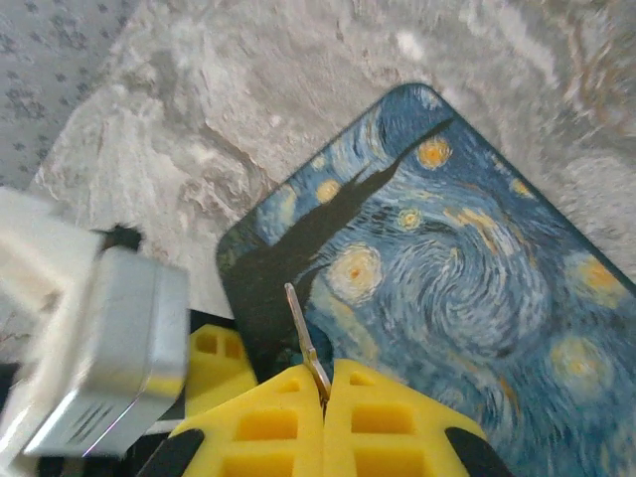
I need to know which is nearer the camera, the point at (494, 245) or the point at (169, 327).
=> The nearer one is the point at (169, 327).
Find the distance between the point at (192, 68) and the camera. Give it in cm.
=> 40.0 centimetres.
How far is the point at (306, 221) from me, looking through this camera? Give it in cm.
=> Around 16.9 centimetres.
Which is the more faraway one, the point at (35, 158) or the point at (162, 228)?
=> It's the point at (35, 158).
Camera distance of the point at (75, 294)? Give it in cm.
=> Somewhere near 8.8 centimetres.
